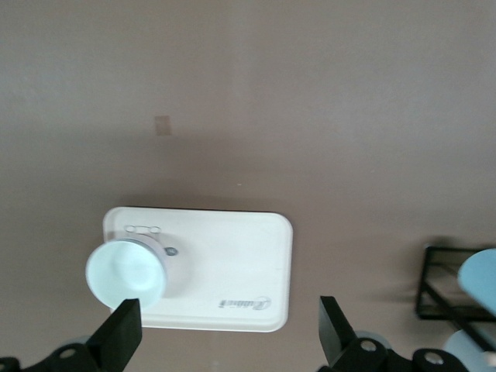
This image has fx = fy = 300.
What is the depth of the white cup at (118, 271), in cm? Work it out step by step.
Physical size ≈ 12.2 cm
Opposite edges: (86, 272), (166, 270)
Size in the image = √((166 − 86)² + (272 − 270)²) = 80 px
Depth = focal length × physical size ÷ size in the image = 300 × 12.2 ÷ 80 = 45.8 cm
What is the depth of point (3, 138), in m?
0.47
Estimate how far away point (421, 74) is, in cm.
43.3
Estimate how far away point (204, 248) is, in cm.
50.3
